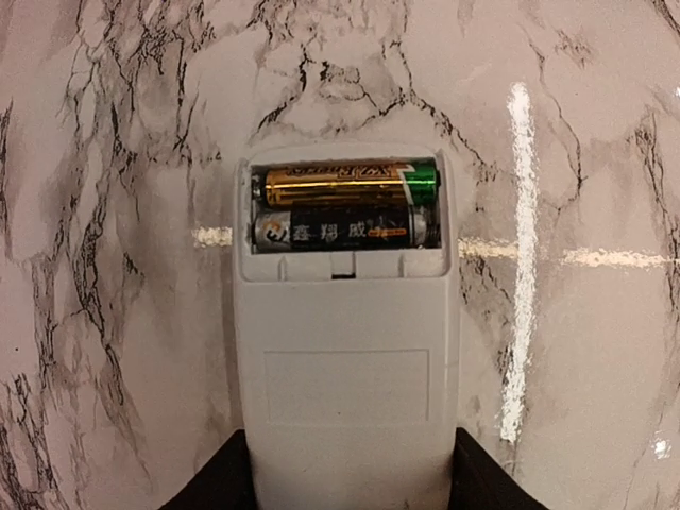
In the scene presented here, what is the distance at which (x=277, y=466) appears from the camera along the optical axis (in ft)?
0.260

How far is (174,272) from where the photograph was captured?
9.9cm

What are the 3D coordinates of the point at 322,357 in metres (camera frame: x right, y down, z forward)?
(-0.005, 0.021, 0.079)

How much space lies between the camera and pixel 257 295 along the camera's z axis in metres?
0.081

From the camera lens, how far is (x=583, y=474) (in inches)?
3.65

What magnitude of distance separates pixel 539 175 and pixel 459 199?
27mm

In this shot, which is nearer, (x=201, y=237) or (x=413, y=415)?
(x=413, y=415)

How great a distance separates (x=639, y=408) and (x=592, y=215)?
0.073 m

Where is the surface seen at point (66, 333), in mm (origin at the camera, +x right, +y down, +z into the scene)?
(-101, 25, 101)

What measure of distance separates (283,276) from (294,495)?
57 mm

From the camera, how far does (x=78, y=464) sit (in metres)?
0.100

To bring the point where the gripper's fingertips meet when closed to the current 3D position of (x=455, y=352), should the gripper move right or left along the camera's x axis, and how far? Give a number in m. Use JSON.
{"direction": "right", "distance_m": 0.024}

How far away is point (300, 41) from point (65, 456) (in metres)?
0.180

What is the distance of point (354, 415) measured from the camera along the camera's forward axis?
7.8 cm

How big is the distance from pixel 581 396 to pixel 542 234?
5.5 centimetres

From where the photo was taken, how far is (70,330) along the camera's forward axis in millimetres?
100

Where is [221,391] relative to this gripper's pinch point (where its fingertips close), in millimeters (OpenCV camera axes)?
(-38, -15, 5)

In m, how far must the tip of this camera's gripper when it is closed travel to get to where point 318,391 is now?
0.029

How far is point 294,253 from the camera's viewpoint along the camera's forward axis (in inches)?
3.24

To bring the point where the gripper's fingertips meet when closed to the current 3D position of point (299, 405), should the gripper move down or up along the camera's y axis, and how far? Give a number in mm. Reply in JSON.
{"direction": "up", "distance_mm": 20}

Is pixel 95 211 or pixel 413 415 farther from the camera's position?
pixel 95 211

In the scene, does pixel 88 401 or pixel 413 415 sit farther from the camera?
pixel 88 401

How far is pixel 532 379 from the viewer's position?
9.4cm

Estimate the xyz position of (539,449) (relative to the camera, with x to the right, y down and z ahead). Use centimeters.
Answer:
(6.2, 6.1, 9.4)
